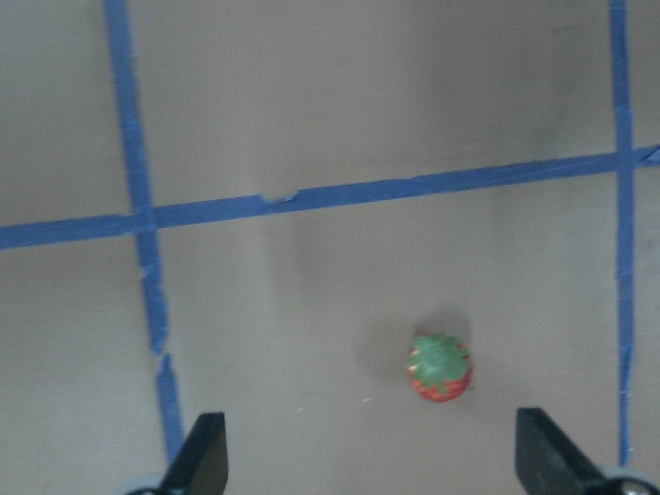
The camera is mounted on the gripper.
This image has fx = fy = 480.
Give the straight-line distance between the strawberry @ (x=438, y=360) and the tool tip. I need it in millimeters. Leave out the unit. 69
